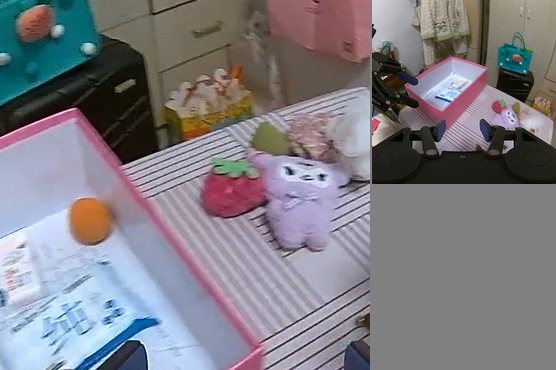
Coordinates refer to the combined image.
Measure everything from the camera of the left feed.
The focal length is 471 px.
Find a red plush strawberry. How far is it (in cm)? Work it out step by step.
Position in the image: (231, 189)
Endpoints: (201, 197), (258, 176)
Span in the image = sqrt((258 - 201)**2 + (197 - 176)**2) = 61 px
True span ~ 5.8 cm
Depth = focal length * true span / span in the image = 471 * 5.8 / 61 = 44.8 cm
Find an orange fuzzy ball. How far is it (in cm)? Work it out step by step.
Position in the image: (91, 222)
Endpoints: (91, 197), (91, 245)
Span in the image = 245 - 197 = 48 px
True span ~ 4.4 cm
Depth = focal length * true span / span in the image = 471 * 4.4 / 48 = 43.2 cm
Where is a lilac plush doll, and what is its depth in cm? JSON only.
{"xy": [302, 205], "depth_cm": 41.3}
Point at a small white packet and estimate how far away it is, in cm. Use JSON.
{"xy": [19, 271], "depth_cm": 37.5}
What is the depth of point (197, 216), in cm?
45.0
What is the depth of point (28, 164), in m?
0.392
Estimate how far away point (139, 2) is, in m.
1.077
